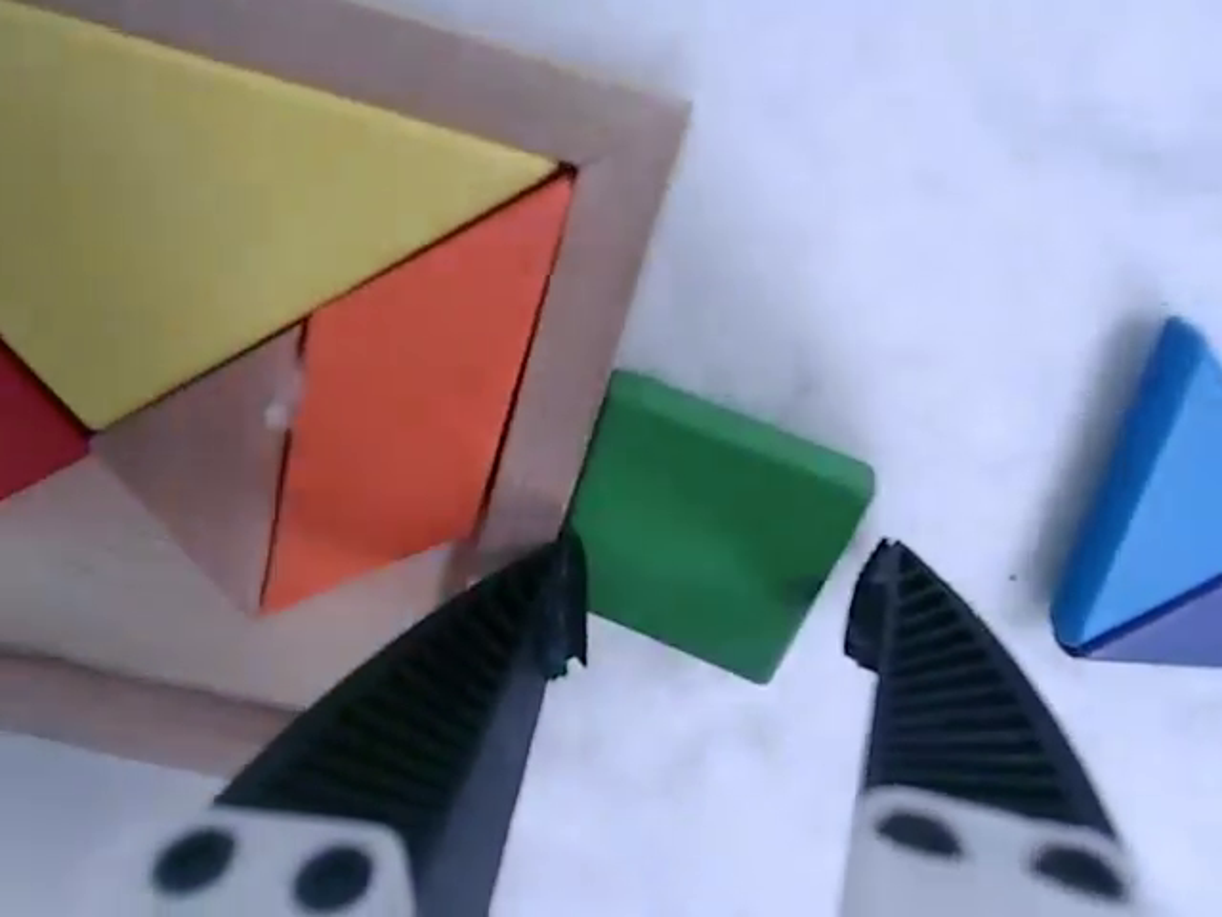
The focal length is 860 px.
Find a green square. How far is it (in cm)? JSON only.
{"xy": [718, 516], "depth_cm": 12.5}
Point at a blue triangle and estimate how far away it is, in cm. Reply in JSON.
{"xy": [1146, 516], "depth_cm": 12.1}
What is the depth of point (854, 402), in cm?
12.3
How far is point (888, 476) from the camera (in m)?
0.13
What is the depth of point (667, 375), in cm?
12.1
